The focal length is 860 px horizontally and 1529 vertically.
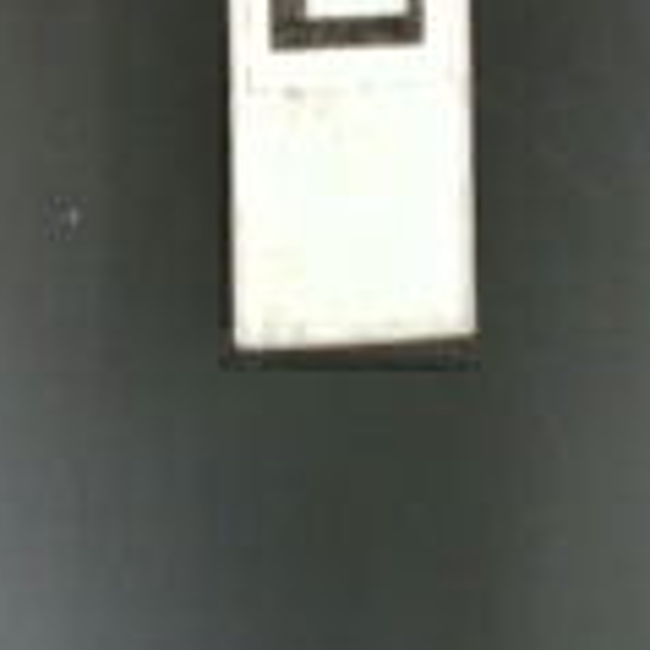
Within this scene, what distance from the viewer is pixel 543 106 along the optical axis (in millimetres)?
141

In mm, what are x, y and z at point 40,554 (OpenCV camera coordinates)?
(-45, 21, 137)

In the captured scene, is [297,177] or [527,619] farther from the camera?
[527,619]

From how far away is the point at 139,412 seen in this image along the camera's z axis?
0.138m

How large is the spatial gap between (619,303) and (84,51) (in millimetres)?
89

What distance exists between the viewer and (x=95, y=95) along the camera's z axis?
0.138m

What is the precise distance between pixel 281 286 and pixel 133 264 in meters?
0.038

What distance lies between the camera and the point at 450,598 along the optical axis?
0.140m

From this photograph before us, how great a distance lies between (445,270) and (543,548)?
0.143 feet

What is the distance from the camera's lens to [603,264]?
0.141 m

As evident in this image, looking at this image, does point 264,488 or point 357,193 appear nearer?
point 357,193

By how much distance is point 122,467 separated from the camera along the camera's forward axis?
138 millimetres

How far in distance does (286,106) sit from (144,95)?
0.123 ft

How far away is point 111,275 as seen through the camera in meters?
0.138

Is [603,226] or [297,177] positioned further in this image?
[603,226]

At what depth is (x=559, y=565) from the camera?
140 millimetres

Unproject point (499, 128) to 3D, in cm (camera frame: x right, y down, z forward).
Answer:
(2.8, -1.8, 14.0)

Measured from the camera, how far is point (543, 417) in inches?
5.52

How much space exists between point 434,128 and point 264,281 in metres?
0.024

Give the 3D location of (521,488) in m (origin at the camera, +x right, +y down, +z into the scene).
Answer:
(0.032, 0.015, 0.140)

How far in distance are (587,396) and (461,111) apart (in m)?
0.045
